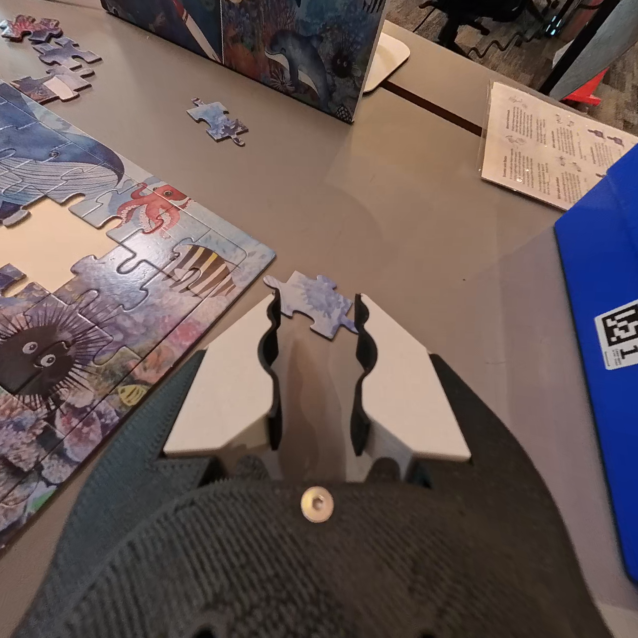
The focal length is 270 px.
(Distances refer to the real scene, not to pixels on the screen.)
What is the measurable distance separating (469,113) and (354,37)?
178 millimetres

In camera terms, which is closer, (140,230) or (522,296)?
(140,230)

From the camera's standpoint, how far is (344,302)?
7.35 inches

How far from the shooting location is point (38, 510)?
0.118 m

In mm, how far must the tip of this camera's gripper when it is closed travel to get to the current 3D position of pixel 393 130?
242

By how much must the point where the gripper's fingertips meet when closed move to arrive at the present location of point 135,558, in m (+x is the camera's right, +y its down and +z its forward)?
(-0.030, 0.053, -0.109)

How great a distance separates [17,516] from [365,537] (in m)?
0.163

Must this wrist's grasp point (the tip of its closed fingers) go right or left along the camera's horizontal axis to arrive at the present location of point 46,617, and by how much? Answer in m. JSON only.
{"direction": "left", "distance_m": 0.041}

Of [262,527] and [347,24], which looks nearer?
[262,527]

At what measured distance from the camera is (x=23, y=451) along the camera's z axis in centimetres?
12.5

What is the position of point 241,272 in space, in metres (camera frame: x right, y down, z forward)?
(-0.053, -0.032, 0.184)

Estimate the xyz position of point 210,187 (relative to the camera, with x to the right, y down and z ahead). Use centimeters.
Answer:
(-8.6, -10.4, 21.2)

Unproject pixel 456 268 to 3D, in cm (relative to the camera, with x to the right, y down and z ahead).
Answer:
(11.1, -4.1, 21.6)

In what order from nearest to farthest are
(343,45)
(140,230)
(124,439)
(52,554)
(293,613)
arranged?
(293,613) < (124,439) < (52,554) < (140,230) < (343,45)

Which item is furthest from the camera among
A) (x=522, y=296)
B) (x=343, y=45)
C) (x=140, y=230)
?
(x=343, y=45)

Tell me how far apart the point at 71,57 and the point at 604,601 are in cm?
55.3

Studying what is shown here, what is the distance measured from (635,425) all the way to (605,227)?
0.144 m

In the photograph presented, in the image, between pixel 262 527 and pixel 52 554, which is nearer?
pixel 262 527

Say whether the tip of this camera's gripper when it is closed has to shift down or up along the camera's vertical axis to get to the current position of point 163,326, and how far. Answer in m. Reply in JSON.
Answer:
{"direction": "down", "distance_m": 0.019}

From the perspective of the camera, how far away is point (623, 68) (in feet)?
7.927

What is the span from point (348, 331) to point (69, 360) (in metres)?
0.159

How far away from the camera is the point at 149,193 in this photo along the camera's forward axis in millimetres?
200

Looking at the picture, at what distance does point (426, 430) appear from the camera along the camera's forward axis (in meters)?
0.067

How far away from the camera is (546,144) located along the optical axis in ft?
1.037

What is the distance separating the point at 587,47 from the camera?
4.290 feet

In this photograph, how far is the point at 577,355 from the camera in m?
0.198

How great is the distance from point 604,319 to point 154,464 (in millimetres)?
269
